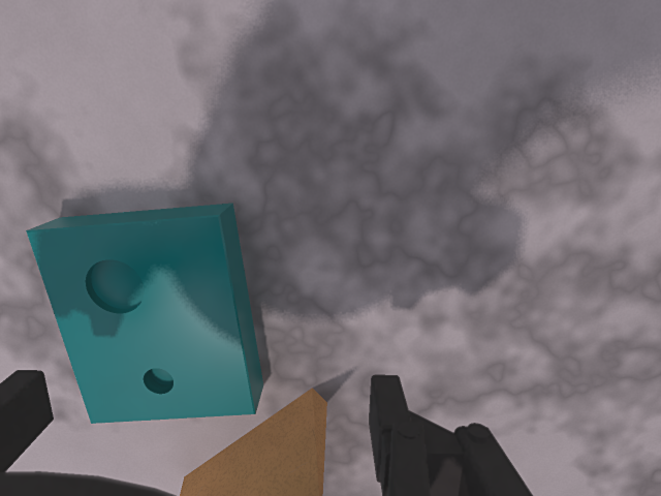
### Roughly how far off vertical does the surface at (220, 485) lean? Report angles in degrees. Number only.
10

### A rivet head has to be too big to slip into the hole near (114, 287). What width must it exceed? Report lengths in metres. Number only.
0.019

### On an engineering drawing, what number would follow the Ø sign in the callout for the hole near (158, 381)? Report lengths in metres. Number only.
0.011

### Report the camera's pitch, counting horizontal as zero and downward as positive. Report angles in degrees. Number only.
71

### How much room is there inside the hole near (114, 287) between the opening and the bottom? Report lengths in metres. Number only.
0.003

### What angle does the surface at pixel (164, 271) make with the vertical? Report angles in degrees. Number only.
90

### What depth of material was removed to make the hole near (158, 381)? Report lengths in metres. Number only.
0.005

